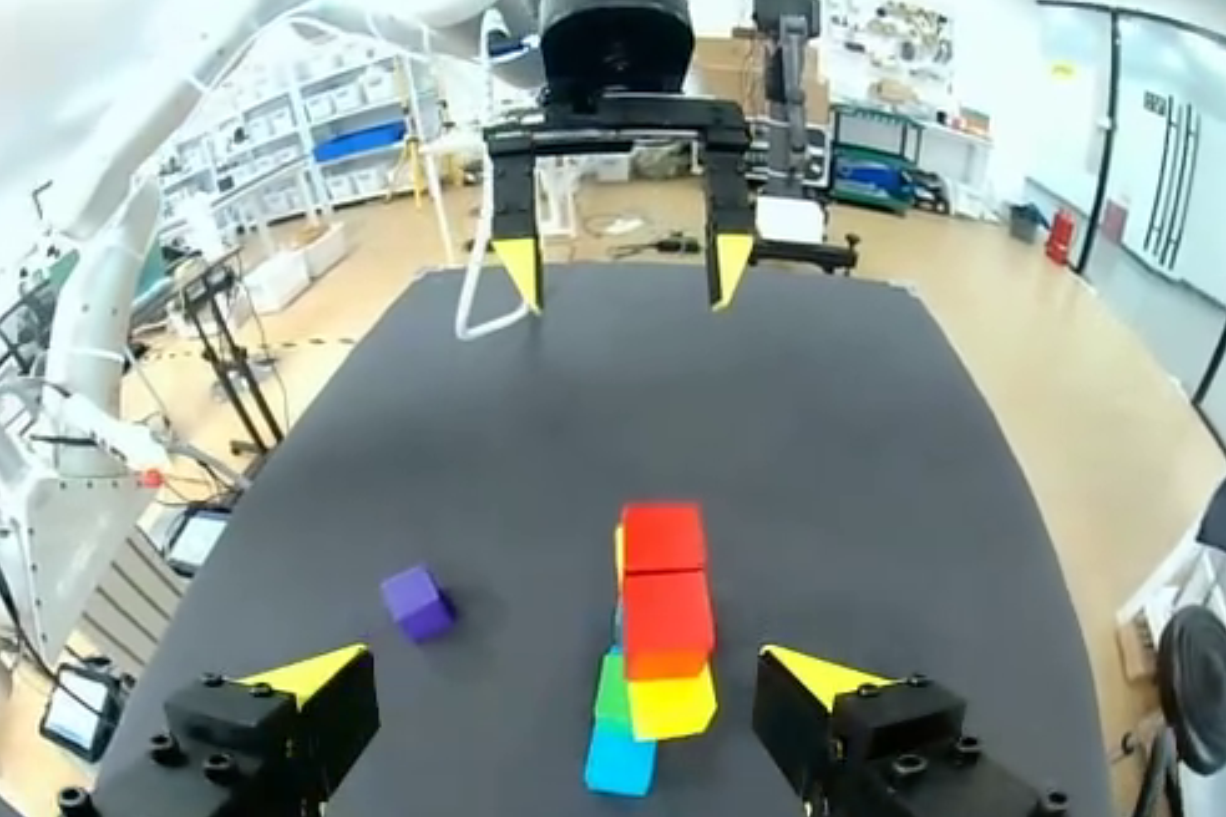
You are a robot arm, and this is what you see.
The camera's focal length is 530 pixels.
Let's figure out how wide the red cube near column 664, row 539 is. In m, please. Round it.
Approximately 0.03 m
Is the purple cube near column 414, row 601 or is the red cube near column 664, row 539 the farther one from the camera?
The purple cube
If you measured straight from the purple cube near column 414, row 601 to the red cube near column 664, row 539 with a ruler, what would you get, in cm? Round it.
Approximately 16 cm
